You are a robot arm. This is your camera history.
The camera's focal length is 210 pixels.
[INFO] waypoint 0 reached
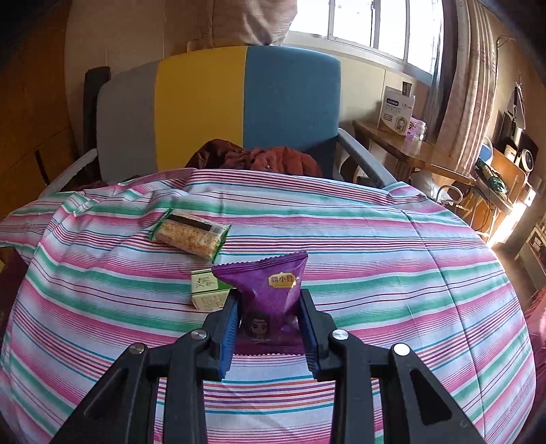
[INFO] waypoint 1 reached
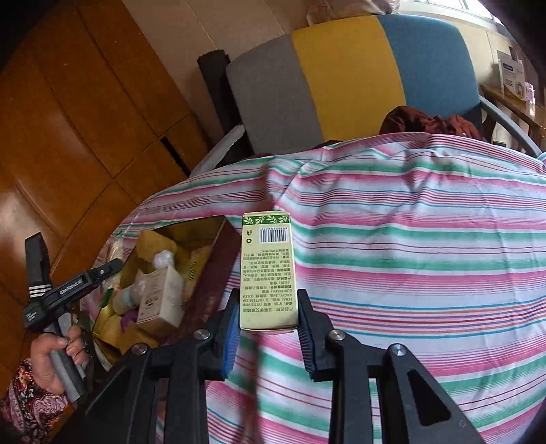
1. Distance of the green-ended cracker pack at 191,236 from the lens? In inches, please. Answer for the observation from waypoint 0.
9.6 inches, roughly.
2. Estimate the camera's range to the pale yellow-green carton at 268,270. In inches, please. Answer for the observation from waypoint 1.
Estimated at 4.3 inches.
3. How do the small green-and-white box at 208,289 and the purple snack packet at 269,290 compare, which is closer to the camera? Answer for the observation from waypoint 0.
The closer one is the purple snack packet.
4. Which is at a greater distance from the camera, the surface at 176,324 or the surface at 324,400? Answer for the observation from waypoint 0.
I think the surface at 176,324.
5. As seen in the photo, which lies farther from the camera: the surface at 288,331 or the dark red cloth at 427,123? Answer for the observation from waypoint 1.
Looks like the dark red cloth at 427,123.
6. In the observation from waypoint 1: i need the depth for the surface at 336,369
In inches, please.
The depth is 2.5 inches.
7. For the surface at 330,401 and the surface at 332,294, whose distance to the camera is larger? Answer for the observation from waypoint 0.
the surface at 332,294
